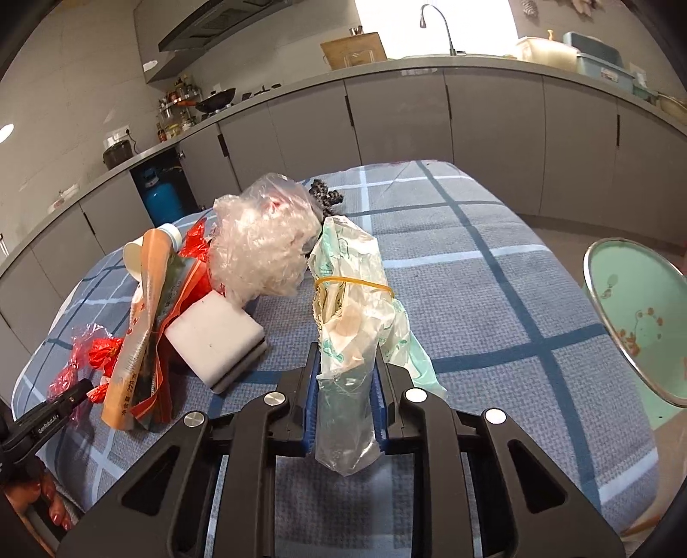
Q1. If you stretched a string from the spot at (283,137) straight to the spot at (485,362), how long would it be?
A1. 136.7 centimeters.

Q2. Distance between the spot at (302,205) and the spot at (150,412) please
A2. 18.4 centimeters.

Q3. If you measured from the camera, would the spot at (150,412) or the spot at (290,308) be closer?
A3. The spot at (150,412).

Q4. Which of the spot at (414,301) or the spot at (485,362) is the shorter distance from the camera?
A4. The spot at (485,362).

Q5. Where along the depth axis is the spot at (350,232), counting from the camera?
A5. 16.7 centimeters.

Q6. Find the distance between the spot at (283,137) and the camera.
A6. 119.1 centimeters.

